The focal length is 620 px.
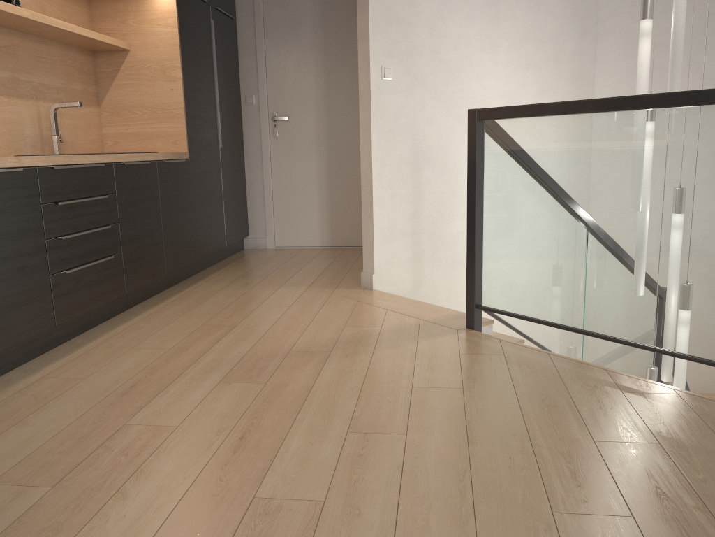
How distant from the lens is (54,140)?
3.53 metres

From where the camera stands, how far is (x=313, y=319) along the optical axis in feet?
10.3

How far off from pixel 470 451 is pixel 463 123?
274 cm

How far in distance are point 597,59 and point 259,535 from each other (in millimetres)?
4592

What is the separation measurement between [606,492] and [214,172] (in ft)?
12.3

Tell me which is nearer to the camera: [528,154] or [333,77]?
[528,154]

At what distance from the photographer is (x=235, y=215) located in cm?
510

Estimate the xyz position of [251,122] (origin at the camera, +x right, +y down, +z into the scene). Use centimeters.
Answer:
(-90, -124, 527)

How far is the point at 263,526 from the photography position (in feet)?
4.67

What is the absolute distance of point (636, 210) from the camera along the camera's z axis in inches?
87.0

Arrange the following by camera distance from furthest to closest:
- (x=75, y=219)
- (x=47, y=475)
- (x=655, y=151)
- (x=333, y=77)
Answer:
(x=333, y=77) > (x=75, y=219) > (x=655, y=151) > (x=47, y=475)

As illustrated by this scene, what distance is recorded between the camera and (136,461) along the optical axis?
1740 mm

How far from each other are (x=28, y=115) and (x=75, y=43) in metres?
0.62

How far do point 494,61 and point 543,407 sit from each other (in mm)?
2816

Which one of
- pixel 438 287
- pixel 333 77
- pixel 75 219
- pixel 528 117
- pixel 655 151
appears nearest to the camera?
pixel 655 151

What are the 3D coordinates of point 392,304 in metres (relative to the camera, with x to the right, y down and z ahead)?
(0.19, 0.20, 3.39)

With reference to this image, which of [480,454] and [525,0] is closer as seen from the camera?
[480,454]

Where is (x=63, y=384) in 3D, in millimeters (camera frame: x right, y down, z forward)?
(-1113, 437, 2341)

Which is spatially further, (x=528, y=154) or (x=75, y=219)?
(x=75, y=219)

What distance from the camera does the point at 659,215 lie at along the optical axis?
2.15m

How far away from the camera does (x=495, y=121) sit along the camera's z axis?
2.65 meters

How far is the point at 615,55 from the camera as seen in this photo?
15.7 feet

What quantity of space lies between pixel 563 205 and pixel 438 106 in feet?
5.42
